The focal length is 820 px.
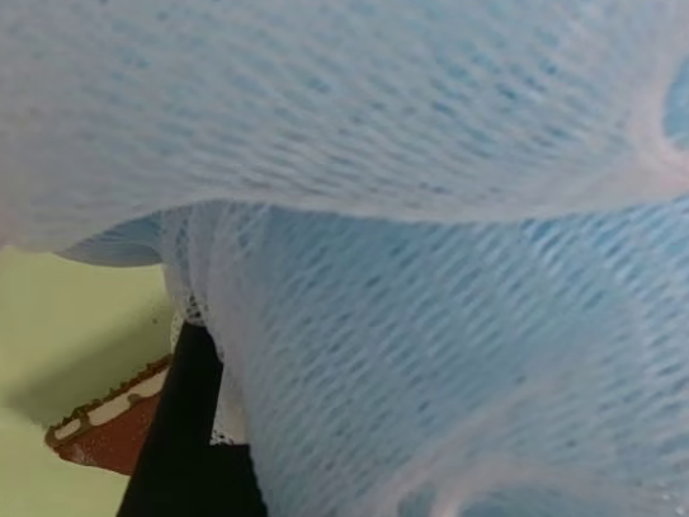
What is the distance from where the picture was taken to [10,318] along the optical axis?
0.28 metres

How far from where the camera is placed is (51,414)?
282 mm

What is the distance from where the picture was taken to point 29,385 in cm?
28.0

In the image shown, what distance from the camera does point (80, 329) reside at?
11.25 inches

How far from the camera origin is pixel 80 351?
286 millimetres

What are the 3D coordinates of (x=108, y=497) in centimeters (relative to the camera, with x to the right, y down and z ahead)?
(-8.4, 8.5, 28.8)

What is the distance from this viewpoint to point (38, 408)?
0.28 metres

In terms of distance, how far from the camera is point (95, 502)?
287mm

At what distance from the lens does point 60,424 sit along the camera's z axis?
27.3 centimetres

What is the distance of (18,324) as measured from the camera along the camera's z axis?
279 mm
